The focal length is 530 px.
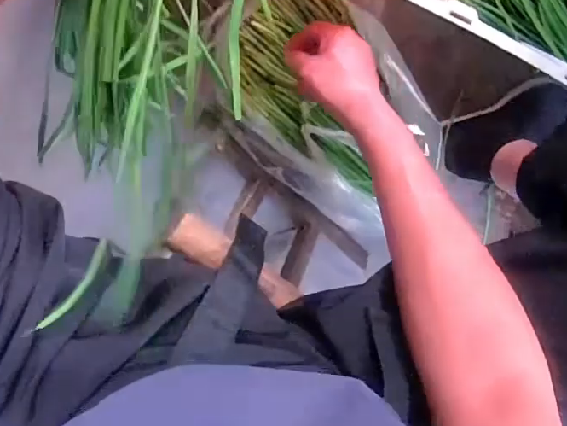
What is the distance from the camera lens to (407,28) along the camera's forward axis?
0.597m

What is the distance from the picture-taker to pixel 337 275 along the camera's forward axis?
0.680 metres

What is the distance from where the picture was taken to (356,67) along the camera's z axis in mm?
434

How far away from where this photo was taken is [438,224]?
34.6 cm

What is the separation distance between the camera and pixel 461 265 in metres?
0.327
